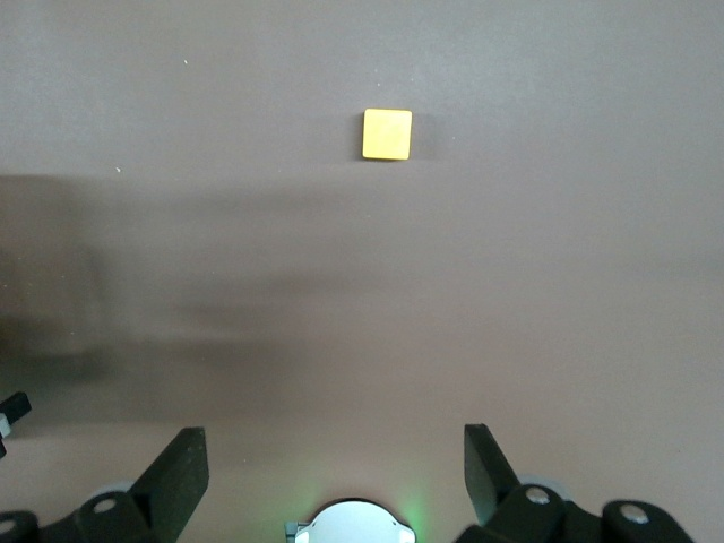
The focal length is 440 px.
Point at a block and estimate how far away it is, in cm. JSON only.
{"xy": [387, 134], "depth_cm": 45.8}
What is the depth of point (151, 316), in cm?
57.6
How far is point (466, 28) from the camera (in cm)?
47.0
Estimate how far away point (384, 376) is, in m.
0.601
